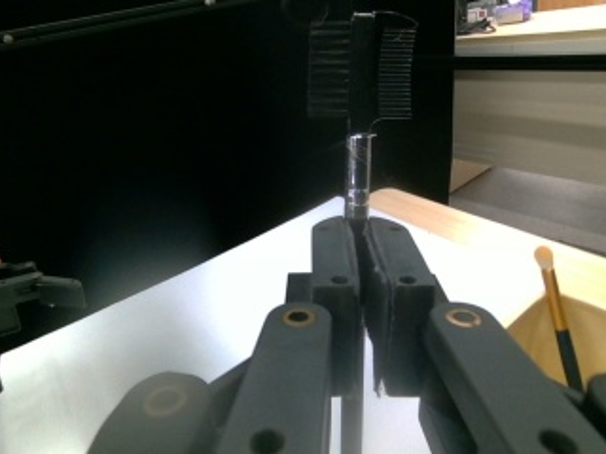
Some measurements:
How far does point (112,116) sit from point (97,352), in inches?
about 26.5 inches
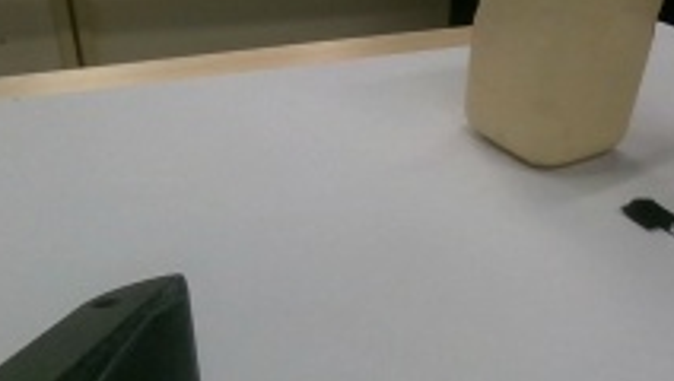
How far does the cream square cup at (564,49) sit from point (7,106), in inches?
about 12.2 inches
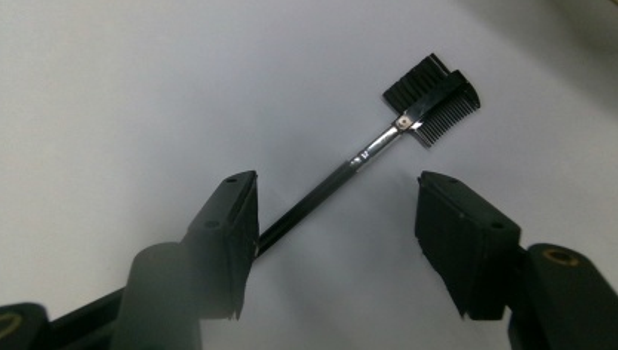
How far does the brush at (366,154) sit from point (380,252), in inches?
about 1.4 inches
